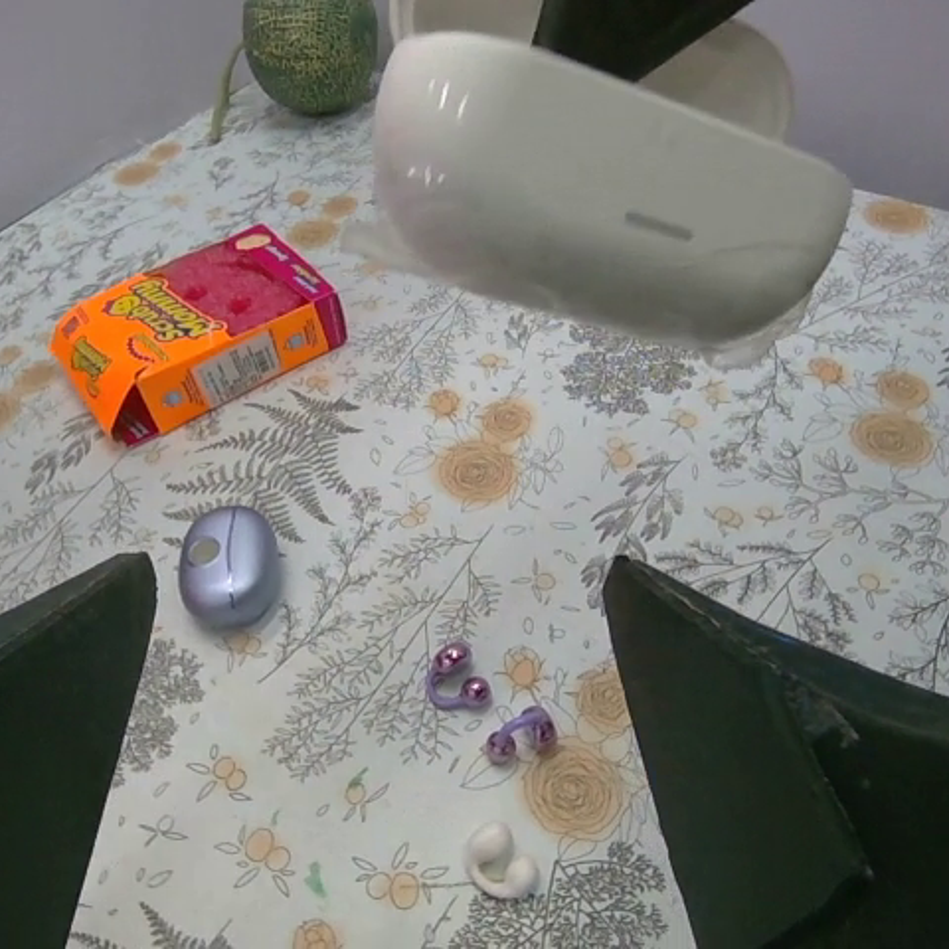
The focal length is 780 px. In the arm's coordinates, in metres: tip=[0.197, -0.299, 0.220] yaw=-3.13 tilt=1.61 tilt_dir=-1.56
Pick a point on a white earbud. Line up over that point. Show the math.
White earbud: at (489, 849)
Where the gripper would land: (424, 873)
Error right in the image ≈ 0.026 m
Error up in the image ≈ 0.006 m
Image right, in the arm's axes = (cos(yaw), sin(yaw)) = (cos(-3.13), sin(-3.13)) = (-1.000, -0.012)
Image up, in the arm's axes = (-sin(yaw), cos(yaw)) = (0.012, -1.000)
Move = error right × image right + error up × image up = 0.026 × (-1.000, -0.012) + 0.006 × (0.012, -1.000) = (-0.026, -0.006) m
Goal = tip + move = (0.197, -0.299) + (-0.026, -0.006) = (0.171, -0.305) m
Length of the move = √((-0.026)² + (-0.006)²) = 0.027 m
Lined up to begin with (within 0.02 m)? 0.027 ≥ 0.02, so no
